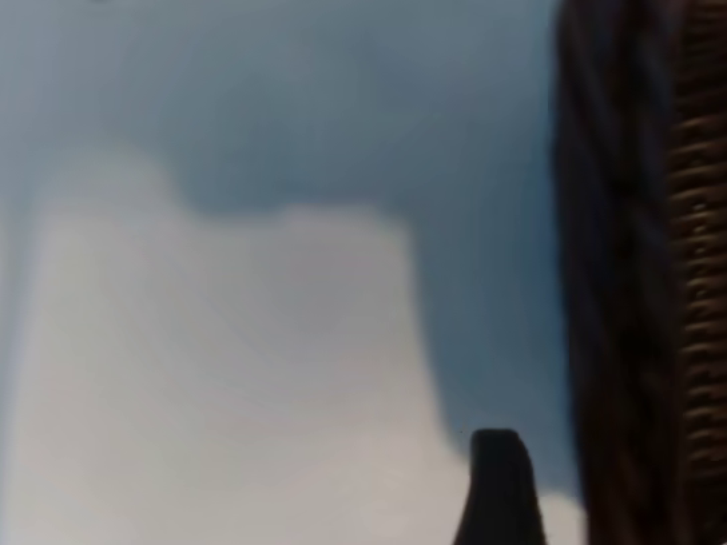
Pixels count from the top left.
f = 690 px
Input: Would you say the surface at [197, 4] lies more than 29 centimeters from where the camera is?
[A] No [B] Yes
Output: A
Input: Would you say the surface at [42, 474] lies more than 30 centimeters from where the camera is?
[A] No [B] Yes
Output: A
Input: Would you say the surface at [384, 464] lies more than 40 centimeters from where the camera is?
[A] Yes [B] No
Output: B
